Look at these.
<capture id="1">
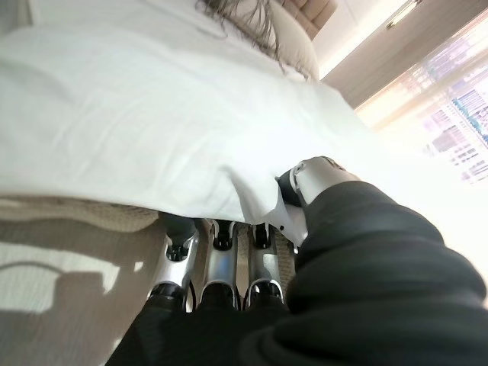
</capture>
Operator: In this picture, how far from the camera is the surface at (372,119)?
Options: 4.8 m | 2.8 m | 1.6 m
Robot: 2.8 m
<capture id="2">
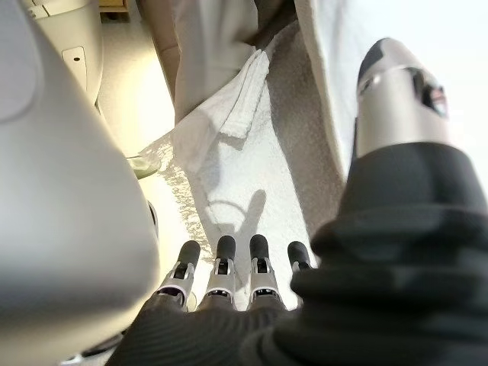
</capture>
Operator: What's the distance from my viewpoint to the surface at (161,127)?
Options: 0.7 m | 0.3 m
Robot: 0.7 m
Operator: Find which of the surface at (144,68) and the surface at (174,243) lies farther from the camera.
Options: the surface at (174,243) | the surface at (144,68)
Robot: the surface at (144,68)
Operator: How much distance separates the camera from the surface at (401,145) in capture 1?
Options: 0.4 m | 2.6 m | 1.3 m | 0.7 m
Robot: 2.6 m
